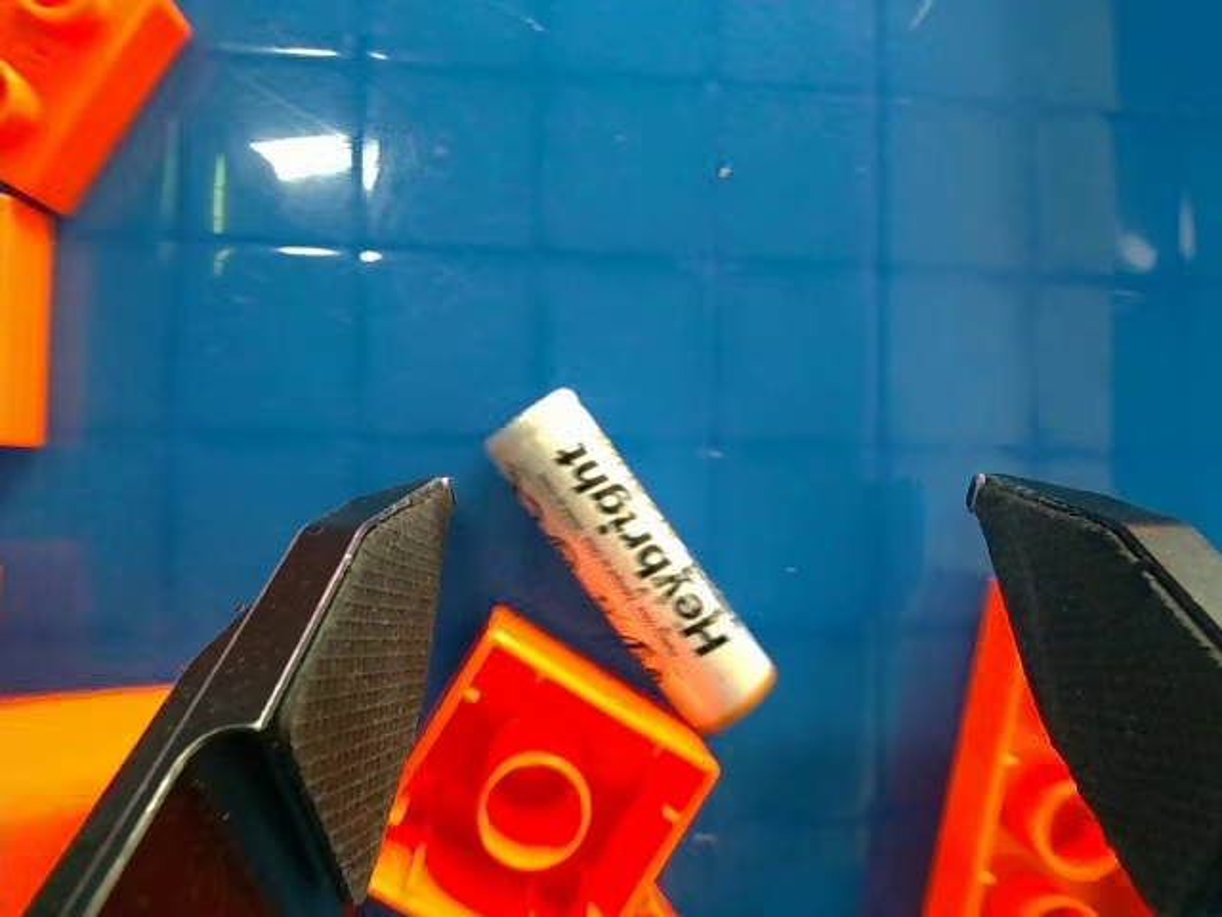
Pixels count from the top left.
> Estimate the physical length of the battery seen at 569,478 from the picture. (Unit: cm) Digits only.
5.3
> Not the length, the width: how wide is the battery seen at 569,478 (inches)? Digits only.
0.6
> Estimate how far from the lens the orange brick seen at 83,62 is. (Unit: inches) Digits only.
4.2
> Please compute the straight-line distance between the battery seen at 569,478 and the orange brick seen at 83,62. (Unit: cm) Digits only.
9.2
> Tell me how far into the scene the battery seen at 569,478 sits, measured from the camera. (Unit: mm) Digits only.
107
